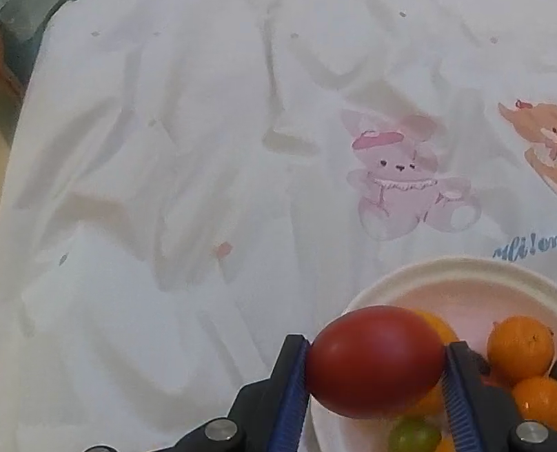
the red tomato at <376, 371> depth value: 101 mm
the green fruit at <412, 439> depth value: 204 mm
the white plate at <518, 281> depth value: 261 mm
the point at <359, 23> depth value: 507 mm
